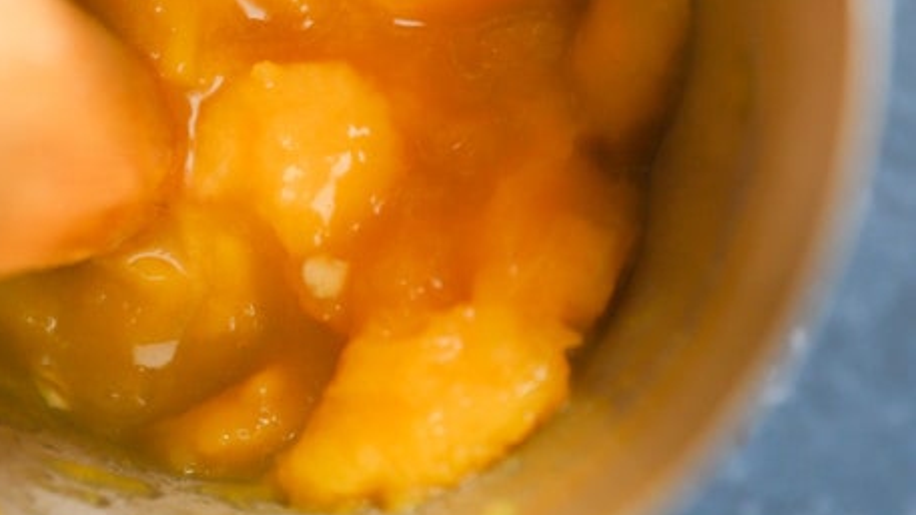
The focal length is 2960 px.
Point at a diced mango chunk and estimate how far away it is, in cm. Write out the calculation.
Position in the image: (425, 407)
Edges: (279, 483), (562, 335)
Size in the image = sqrt((562 - 279)^2 + (483 - 335)^2) = 319 px
Actual size ≈ 2.8 cm
Depth = focal length * actual size / size in the image = 2960 * 2.8 / 319 = 26.0 cm
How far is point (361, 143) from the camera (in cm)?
27.1
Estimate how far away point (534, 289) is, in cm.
26.5
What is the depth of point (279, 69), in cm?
27.3
